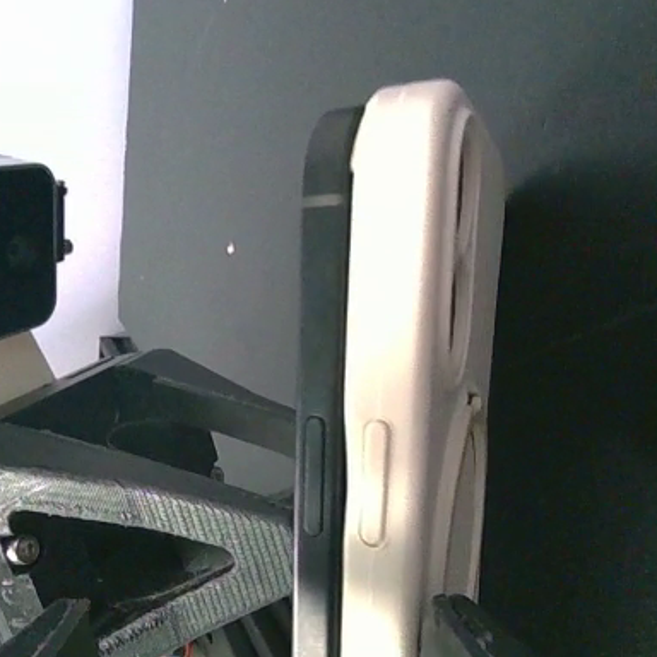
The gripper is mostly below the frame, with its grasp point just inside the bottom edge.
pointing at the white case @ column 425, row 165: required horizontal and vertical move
To aim the arm at the white case @ column 425, row 165, jog it 2.1 centimetres to the right and 6.1 centimetres up.
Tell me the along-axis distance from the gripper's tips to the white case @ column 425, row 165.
For the fingertips to be even with the white case @ column 425, row 165, the arm must advance 2.0 centimetres.
